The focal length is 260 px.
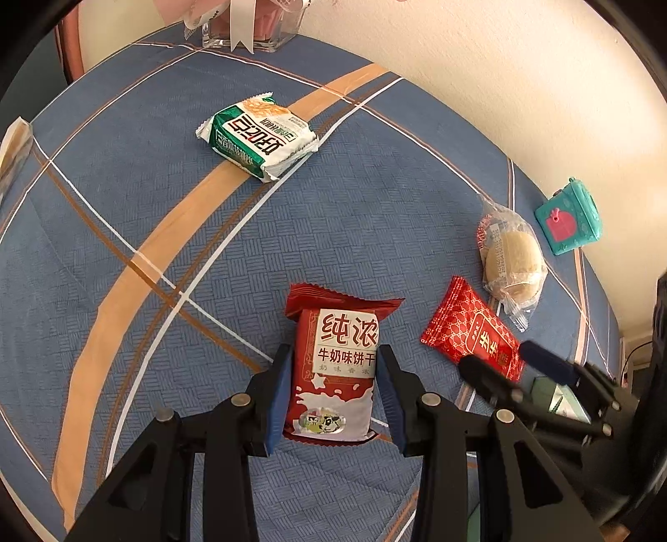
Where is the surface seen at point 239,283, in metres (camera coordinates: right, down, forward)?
(-0.051, -0.002, 0.135)

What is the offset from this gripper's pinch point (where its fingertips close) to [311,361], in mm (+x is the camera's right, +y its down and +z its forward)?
(-9, -3, -24)

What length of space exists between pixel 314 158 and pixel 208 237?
9.4 centimetres

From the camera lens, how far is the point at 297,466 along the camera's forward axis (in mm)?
116

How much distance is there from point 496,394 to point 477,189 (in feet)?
0.662

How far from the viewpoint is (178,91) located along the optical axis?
15.8 centimetres

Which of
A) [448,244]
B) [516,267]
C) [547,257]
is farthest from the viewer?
[547,257]

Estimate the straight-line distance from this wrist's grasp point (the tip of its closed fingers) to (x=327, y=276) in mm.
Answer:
45

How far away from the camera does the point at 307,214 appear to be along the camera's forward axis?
15.7 cm

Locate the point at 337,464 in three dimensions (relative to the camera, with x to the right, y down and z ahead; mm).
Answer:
(3, 102, 122)

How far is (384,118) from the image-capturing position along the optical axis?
20.9 centimetres

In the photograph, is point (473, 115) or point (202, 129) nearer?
point (202, 129)

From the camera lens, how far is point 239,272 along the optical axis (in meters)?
0.136

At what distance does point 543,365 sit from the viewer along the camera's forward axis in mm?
135

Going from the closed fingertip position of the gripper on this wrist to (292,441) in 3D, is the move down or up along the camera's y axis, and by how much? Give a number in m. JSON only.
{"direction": "down", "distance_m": 0.049}

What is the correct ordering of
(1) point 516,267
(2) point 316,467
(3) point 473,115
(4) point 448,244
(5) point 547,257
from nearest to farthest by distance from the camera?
1. (2) point 316,467
2. (1) point 516,267
3. (4) point 448,244
4. (5) point 547,257
5. (3) point 473,115

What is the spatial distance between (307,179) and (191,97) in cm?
14.9

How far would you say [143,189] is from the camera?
0.424 ft

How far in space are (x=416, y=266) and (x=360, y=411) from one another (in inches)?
4.17

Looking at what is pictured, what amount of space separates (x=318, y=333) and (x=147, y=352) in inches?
3.74

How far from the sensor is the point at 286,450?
117 millimetres

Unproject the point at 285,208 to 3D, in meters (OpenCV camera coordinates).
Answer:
(-0.029, -0.049, 0.154)

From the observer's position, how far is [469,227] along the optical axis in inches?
7.71

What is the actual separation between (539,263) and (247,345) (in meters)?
0.205

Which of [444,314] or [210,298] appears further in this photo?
[444,314]

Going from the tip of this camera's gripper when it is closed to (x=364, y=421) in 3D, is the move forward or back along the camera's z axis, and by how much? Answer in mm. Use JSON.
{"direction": "back", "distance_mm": 27}

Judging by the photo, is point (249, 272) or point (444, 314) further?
point (444, 314)
